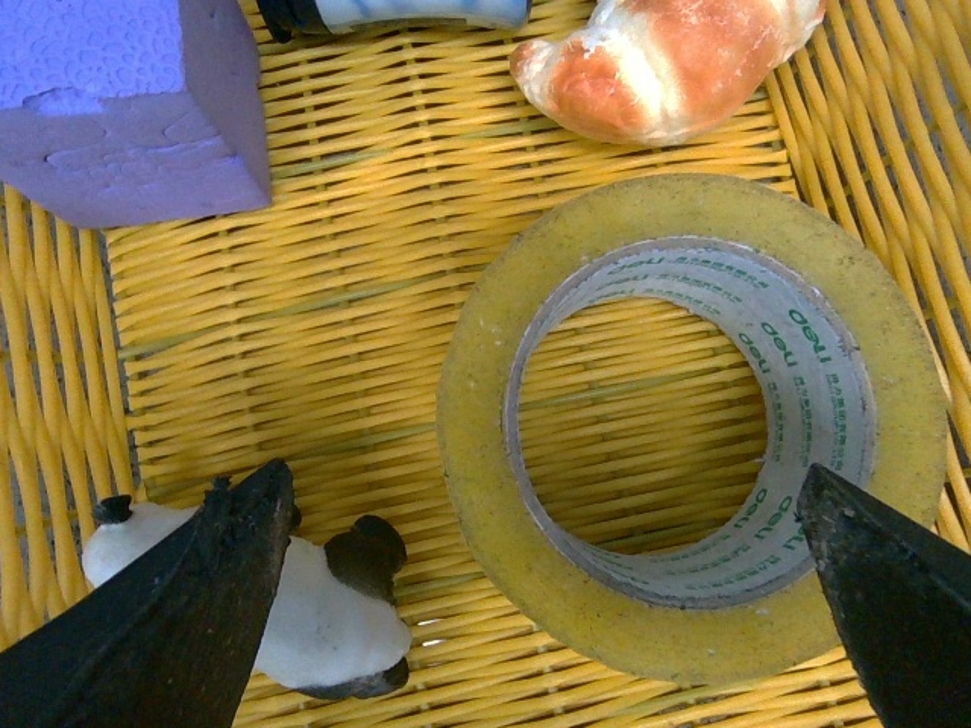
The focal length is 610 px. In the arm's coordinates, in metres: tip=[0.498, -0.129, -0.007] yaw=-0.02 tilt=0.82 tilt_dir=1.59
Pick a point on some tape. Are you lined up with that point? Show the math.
Tape: pixel (483, 455)
Where the gripper would land if lowered straight down: (535, 498)
Offset right in the picture ≈ -0.012 m
Offset up in the picture ≈ 0.009 m
Picture right, in the arm's axes = (cos(yaw), sin(yaw)) = (cos(-0.02), sin(-0.02)) = (1.000, -0.020)
Picture up, in the arm's axes = (-sin(yaw), cos(yaw)) = (0.020, 1.000)
Move = offset right × picture right + offset up × picture up = -0.012 × (1.000, -0.020) + 0.009 × (0.020, 1.000) = (-0.012, 0.009) m
Goal = tip + move = (0.498, -0.129) + (-0.012, 0.009) = (0.486, -0.120) m
Length of the move = √((-0.012)² + 0.009²) = 0.015 m
Lined up (within 0.02 m)? 0.015 < 0.02, so yes
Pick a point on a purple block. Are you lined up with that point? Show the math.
Purple block: pixel (122, 105)
Where the gripper would land if lowered straight down: (535, 498)
Offset right in the picture ≈ -0.090 m
Offset up in the picture ≈ 0.078 m
Picture right, in the arm's axes = (cos(yaw), sin(yaw)) = (cos(-0.02), sin(-0.02)) = (1.000, -0.020)
Picture up, in the arm's axes = (-sin(yaw), cos(yaw)) = (0.020, 1.000)
Move = offset right × picture right + offset up × picture up = -0.090 × (1.000, -0.020) + 0.078 × (0.020, 1.000) = (-0.088, 0.080) m
Goal = tip + move = (0.498, -0.129) + (-0.088, 0.080) = (0.410, -0.049) m
Length of the move = √((-0.088)² + 0.080²) = 0.119 m
Lined up (within 0.02 m)? 0.119 ≥ 0.02, so no
